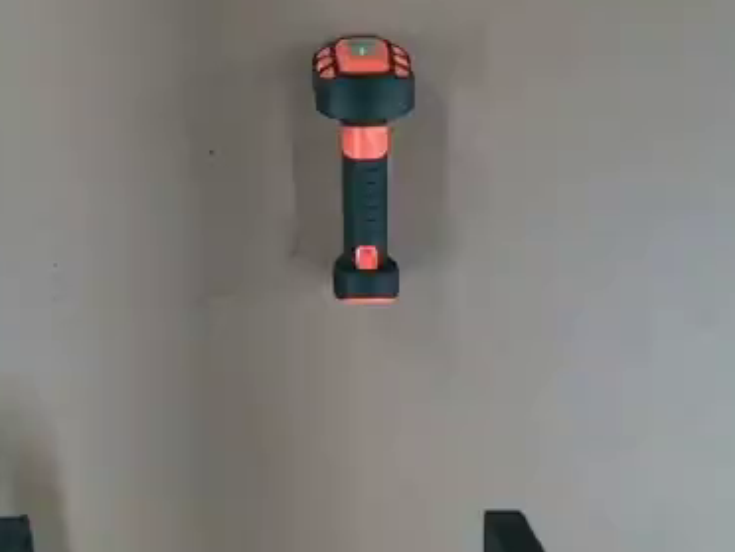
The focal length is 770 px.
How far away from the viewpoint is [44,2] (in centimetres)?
56.7

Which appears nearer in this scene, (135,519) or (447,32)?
(447,32)

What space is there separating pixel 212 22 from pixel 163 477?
1.211 feet

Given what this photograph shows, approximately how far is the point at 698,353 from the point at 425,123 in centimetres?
28.5

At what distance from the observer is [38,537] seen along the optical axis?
0.628 metres

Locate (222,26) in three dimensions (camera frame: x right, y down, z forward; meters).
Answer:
(-0.112, -0.193, 0.578)

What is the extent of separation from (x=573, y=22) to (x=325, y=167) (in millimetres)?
220

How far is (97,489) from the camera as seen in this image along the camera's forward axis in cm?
62.5

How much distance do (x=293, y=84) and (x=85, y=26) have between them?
168 mm

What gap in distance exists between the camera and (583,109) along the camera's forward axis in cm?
60.1

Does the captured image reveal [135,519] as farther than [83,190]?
Yes

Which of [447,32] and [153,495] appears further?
[153,495]

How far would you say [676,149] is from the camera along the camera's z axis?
60.9 centimetres

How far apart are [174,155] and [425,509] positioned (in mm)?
353

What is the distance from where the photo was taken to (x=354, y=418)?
62.8cm

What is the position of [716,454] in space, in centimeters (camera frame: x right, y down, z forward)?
(28.1, 14.4, 64.6)

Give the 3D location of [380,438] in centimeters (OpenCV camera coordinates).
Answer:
(0.9, 13.2, 63.1)

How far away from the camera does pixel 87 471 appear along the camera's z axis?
24.52 inches

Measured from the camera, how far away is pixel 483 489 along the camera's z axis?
0.641m

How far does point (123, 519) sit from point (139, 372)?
0.127 m

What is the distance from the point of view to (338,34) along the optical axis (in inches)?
22.93
